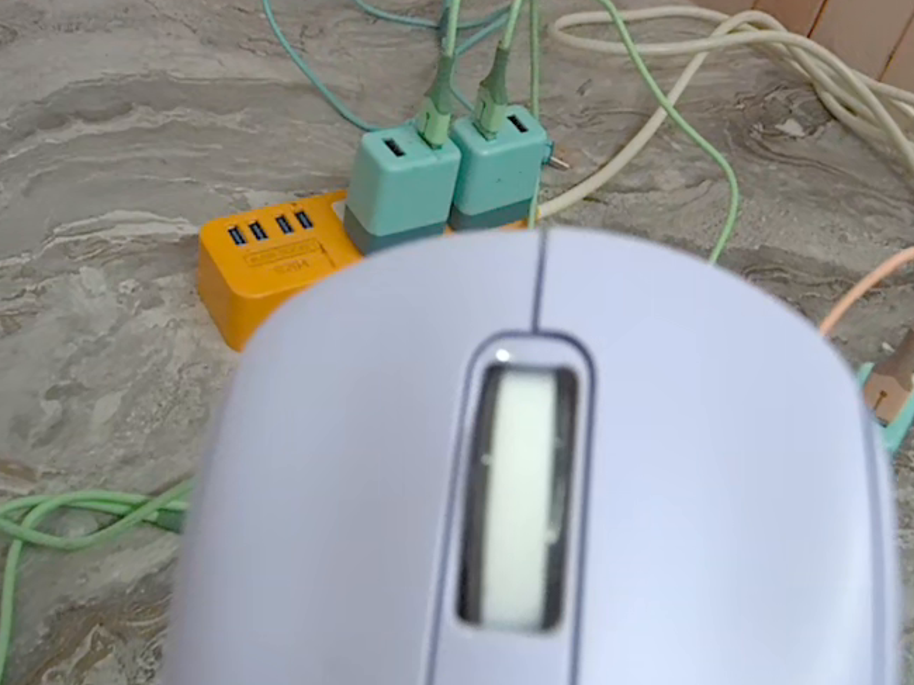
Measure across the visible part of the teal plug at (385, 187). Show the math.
True size ≈ 4.3 cm
Edge pixels: (350, 178), (451, 206)
Size in pixels = √((451 - 350)² + (206 - 178)²) = 105 px
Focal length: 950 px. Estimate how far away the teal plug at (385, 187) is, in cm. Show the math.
Distance from the camera = focal length × true size / size in pixels = 950 × 4.3 / 105 = 38.9 cm
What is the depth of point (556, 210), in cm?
49.5
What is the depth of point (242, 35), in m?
0.551
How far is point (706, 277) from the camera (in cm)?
7.4
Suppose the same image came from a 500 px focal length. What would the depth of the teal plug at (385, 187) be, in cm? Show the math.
Distance from the camera = focal length × true size / size in pixels = 500 × 4.3 / 105 = 20.5 cm
